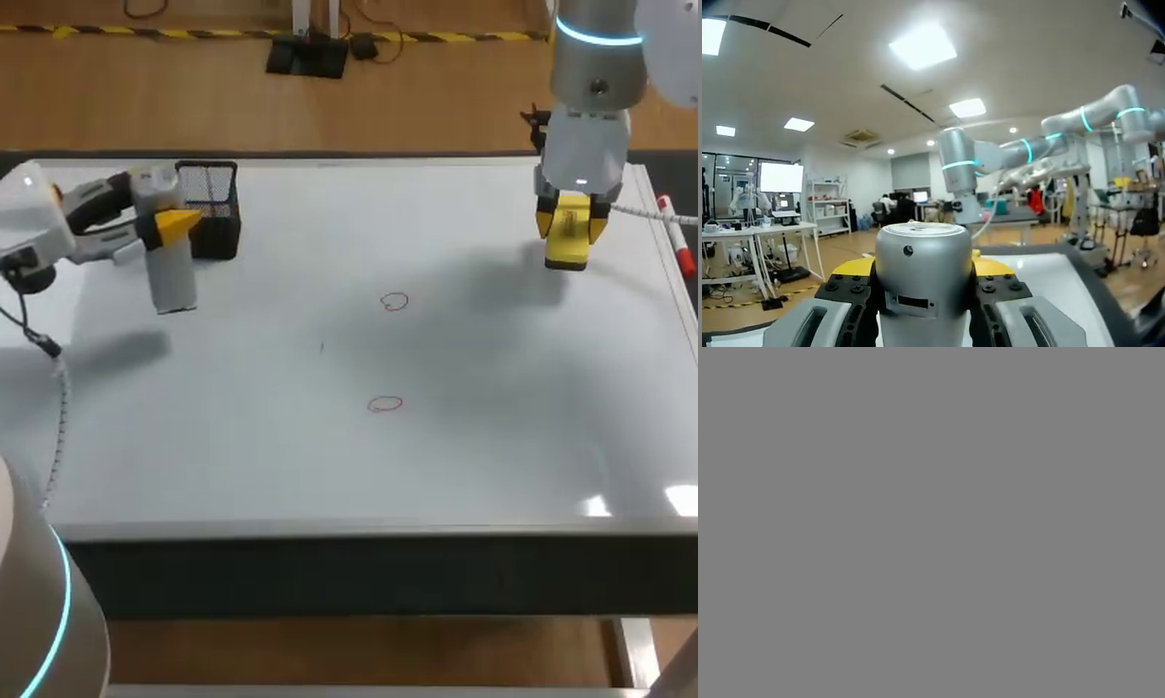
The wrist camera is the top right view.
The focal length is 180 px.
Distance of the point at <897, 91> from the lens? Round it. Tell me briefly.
Close to 2.6 m.

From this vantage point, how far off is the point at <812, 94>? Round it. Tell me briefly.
Estimated at 2.1 m.

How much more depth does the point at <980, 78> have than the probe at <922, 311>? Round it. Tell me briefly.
2.3 m more distance.

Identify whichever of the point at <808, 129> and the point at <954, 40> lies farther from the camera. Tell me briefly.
That would be the point at <808, 129>.

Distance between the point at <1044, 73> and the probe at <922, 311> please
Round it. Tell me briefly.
roughly 3.0 m

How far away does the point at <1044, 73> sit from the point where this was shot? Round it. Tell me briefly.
It's about 2.0 m away.

